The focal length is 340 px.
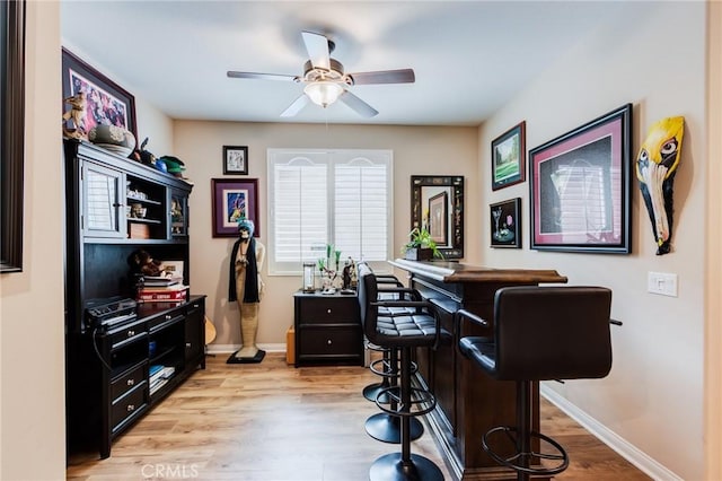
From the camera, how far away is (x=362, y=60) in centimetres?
261

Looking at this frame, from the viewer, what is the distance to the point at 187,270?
3.41 meters

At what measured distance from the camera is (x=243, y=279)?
11.8 feet

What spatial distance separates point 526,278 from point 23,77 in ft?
6.42

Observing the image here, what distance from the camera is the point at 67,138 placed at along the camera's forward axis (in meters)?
1.91

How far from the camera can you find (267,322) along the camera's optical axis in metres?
3.90

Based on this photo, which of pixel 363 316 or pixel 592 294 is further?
pixel 363 316

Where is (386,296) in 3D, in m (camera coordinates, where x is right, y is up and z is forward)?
(0.22, -0.49, 2.93)

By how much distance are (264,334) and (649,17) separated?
13.5ft

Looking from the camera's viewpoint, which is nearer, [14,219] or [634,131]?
[14,219]

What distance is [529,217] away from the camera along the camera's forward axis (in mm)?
3047

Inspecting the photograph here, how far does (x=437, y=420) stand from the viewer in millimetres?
2176

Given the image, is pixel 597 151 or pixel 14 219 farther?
pixel 597 151

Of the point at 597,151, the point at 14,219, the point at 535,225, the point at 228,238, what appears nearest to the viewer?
the point at 14,219

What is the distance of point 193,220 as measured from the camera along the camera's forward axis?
385 cm

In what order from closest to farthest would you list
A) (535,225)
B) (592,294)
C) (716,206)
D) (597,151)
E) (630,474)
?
(592,294) → (716,206) → (630,474) → (597,151) → (535,225)

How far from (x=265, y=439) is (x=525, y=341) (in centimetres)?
182

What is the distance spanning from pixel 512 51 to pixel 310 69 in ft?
4.92

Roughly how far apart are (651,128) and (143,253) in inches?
151

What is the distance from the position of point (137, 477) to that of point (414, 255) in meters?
2.20

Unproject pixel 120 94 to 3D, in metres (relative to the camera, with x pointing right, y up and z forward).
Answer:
(-2.10, 1.28, 2.93)

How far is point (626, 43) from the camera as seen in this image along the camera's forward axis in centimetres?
203

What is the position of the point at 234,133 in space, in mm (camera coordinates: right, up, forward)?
(-1468, 1233, 3883)
